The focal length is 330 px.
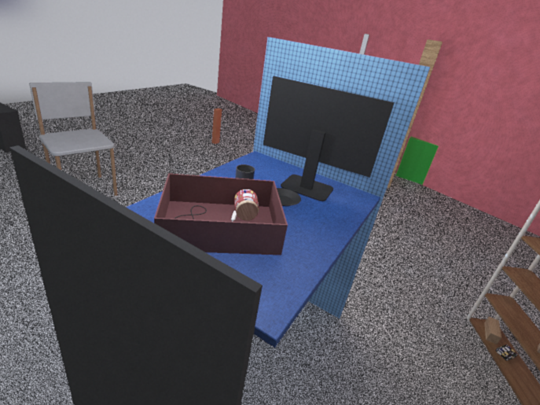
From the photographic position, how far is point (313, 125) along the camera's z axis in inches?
54.80

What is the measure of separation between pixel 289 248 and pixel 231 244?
20.8cm

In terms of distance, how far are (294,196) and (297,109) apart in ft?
1.22

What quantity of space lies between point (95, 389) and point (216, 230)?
2.352 feet

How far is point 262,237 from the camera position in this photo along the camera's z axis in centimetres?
103.0

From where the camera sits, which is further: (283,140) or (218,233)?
(283,140)

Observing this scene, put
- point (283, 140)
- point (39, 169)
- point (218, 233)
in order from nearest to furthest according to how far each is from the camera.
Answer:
point (39, 169) < point (218, 233) < point (283, 140)

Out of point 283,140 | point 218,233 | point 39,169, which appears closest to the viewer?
point 39,169

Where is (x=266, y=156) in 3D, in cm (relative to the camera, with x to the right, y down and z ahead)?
(-1.7, -25.1, 179.0)

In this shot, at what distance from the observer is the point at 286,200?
139.3cm

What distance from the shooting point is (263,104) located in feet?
5.59

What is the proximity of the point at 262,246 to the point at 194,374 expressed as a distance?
43.4cm

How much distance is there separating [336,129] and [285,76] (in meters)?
0.43

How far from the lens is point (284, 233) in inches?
40.63

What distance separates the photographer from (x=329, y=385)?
1603mm

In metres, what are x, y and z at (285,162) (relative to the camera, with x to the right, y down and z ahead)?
(0.085, -0.217, 1.761)

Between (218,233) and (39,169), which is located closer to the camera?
(39,169)

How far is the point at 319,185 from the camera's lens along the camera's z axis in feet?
5.10

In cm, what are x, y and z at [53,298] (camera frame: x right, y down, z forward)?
(-68.0, 30.1, 102.1)

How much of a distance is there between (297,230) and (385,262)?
5.069 ft

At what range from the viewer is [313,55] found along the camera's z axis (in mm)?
1476

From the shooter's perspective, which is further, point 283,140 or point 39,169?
point 283,140

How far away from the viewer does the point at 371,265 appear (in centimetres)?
245.1
